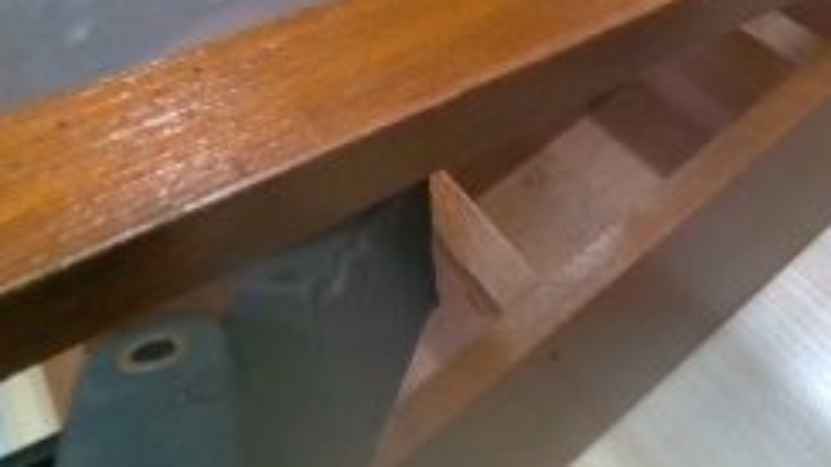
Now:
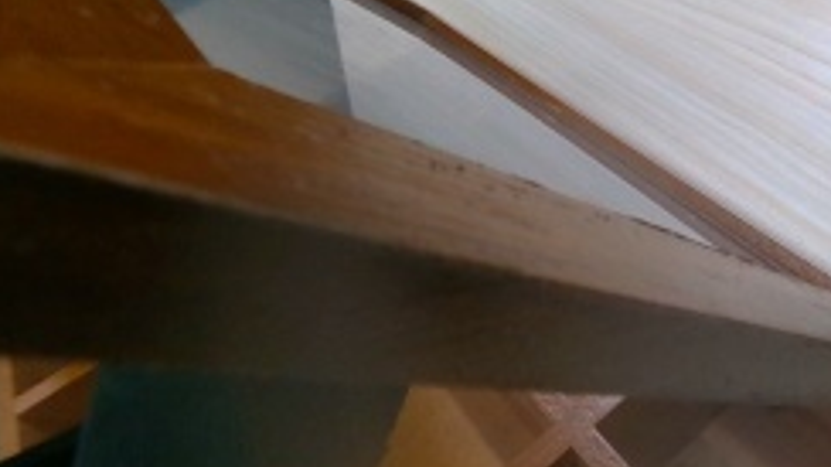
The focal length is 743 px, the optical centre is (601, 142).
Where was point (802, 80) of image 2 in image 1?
out of view
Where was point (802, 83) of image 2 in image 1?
out of view
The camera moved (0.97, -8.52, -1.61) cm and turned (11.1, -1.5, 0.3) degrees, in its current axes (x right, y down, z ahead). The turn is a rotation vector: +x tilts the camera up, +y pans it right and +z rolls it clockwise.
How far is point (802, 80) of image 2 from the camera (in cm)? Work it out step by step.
Match in image 1: out of view, so can't triangulate
Depth by eye ≈ 34.7 cm
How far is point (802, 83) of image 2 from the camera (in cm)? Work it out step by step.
Match in image 1: out of view, so can't triangulate
Depth by eye ≈ 34.5 cm
